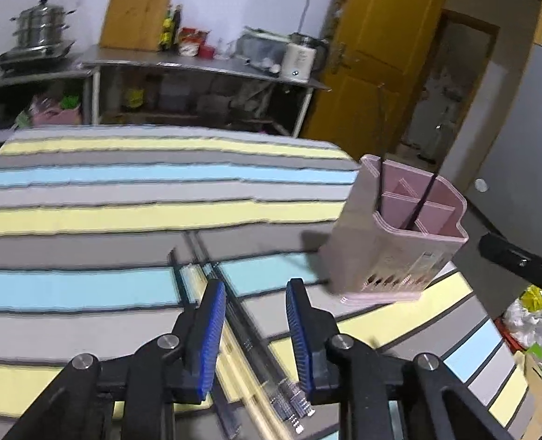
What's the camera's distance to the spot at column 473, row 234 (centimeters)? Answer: The depth is 98.4 cm.
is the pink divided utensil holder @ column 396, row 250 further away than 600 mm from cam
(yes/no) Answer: No.
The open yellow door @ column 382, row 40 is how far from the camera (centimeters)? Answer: Around 136.3 cm.
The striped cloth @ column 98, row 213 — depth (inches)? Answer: Its depth is about 12.0 in.
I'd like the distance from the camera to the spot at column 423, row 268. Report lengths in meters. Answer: Close to 0.304 m.
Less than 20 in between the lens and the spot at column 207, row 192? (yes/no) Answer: Yes.
